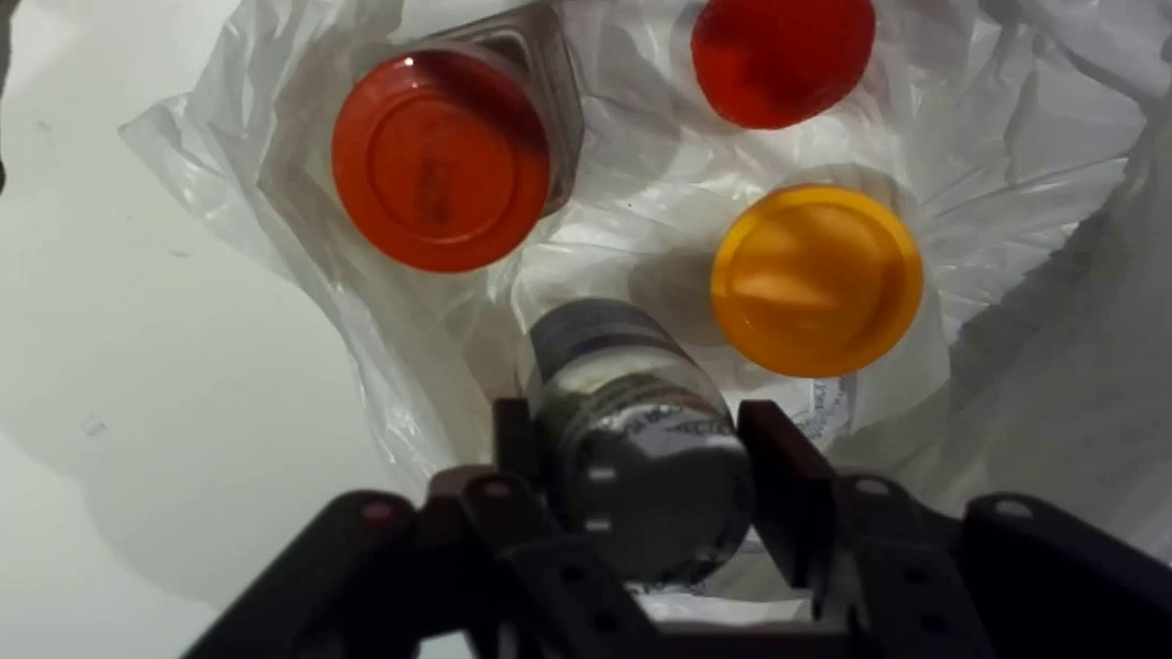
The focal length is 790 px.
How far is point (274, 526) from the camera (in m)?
0.347
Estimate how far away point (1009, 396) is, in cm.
25.4
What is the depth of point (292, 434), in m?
0.323
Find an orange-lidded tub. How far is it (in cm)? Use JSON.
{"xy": [818, 279], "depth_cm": 20.3}
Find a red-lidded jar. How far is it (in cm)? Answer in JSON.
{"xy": [443, 162], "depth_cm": 15.1}
